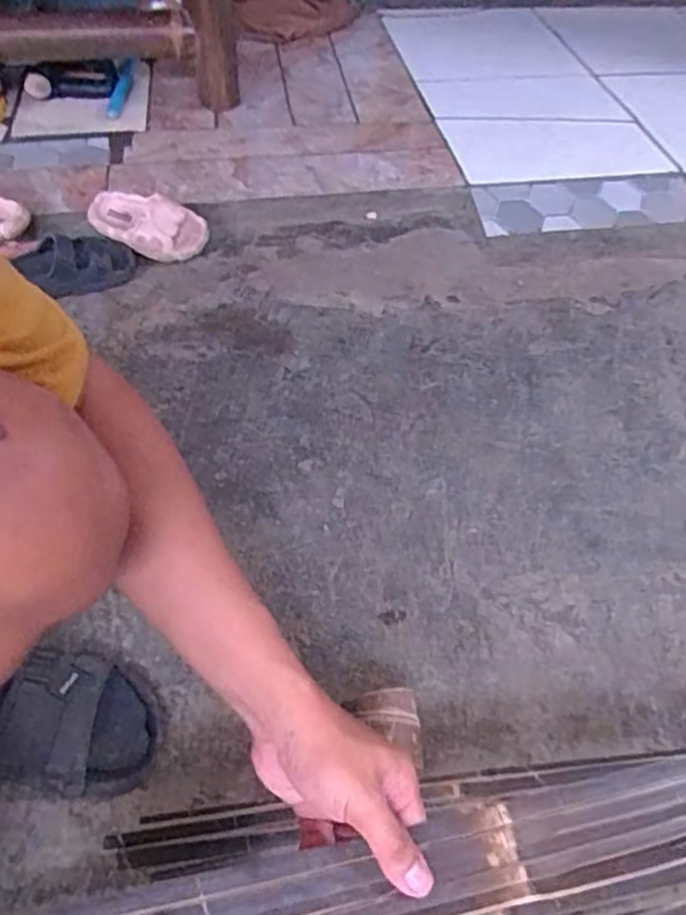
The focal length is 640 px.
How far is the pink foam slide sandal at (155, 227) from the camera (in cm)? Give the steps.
Edge pixels: (94, 197), (202, 250)
True span ≈ 18.9 cm
Span in the image = √((202 − 94)² + (250 − 197)²) = 120 px
Distance = focal length × true span / span in the image = 640 × 18.9 / 120 = 100.8 cm
